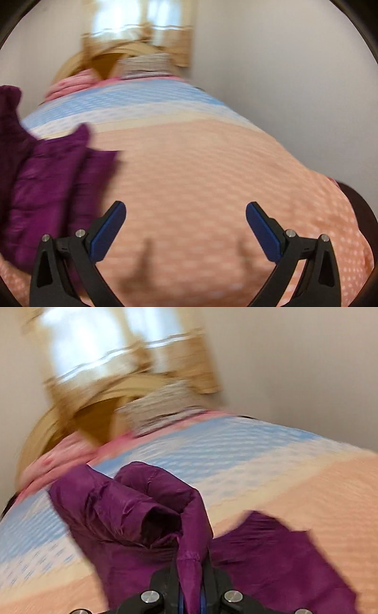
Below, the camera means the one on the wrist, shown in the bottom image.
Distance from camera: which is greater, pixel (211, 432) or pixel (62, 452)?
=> Pixel (62, 452).
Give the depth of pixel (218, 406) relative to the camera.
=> 2.04m.
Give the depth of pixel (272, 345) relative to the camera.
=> 1.71m.
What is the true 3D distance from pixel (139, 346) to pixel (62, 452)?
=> 1.02m.
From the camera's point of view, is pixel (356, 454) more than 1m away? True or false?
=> False.
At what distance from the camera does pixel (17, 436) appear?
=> 1.60m.
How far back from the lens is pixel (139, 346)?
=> 1.68m.
